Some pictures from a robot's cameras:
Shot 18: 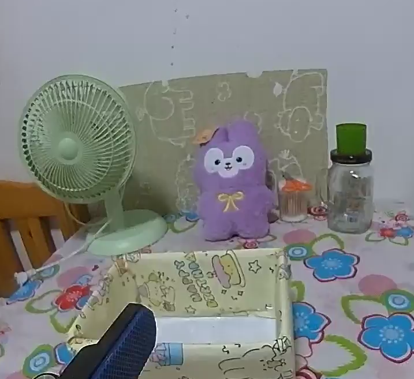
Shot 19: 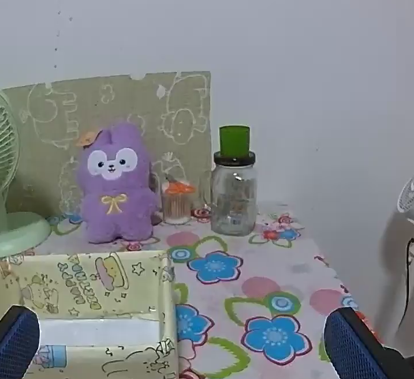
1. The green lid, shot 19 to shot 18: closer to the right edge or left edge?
Right edge
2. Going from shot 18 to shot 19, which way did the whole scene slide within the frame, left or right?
Left
